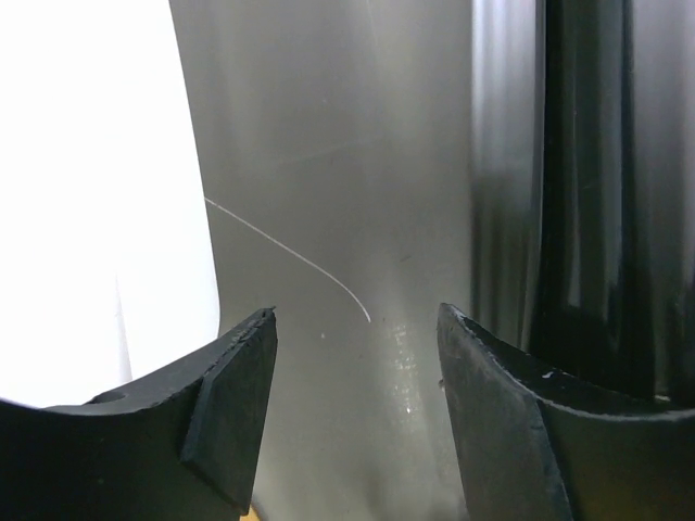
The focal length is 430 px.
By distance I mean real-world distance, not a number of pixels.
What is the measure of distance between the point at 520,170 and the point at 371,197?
76mm

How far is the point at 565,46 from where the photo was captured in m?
0.194

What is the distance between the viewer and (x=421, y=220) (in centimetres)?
22.7

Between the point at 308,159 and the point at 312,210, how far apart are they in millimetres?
27

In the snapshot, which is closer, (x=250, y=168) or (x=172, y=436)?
(x=172, y=436)

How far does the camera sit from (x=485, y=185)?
0.222 m

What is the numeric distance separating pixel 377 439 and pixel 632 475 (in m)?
0.209

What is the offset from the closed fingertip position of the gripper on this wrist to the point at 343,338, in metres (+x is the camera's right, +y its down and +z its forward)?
(-0.006, 0.023, 0.086)

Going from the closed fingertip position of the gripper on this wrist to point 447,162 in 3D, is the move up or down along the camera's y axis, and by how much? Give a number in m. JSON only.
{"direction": "up", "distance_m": 0.071}

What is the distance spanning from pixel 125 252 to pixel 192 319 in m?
0.053

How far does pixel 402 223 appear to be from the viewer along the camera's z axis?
0.227 meters

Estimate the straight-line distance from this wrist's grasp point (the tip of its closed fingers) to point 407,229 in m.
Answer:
0.091

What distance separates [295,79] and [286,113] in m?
0.018

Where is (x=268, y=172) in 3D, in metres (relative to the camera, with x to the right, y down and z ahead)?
(-0.045, -0.048, 0.227)

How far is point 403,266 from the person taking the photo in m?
0.230

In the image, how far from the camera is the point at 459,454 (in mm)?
115

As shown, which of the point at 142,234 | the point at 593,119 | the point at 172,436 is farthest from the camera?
the point at 142,234

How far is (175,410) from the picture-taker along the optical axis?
0.067m

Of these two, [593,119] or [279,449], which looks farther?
[279,449]

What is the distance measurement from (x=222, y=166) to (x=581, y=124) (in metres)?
0.179

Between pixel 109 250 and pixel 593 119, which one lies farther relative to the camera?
pixel 109 250

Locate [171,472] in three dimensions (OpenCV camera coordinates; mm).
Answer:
(-29, 33, 66)

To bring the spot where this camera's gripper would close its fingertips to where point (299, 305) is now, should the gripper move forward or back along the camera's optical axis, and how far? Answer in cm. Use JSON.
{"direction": "forward", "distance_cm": 8.5}

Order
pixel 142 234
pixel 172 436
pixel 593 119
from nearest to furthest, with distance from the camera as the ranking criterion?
pixel 172 436 < pixel 593 119 < pixel 142 234

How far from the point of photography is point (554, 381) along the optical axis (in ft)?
0.266

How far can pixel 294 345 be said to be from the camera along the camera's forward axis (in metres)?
0.237

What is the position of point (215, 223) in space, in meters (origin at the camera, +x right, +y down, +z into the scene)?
(-0.075, -0.021, 0.231)
